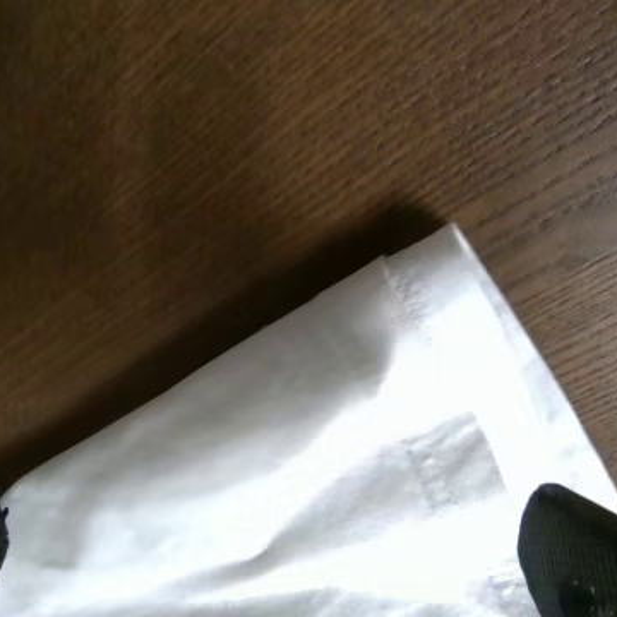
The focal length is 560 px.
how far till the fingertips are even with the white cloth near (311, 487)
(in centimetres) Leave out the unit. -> 4.9
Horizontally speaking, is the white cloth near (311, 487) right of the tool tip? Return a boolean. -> true
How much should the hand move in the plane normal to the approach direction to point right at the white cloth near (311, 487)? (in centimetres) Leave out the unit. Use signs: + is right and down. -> 1.3, 3.9
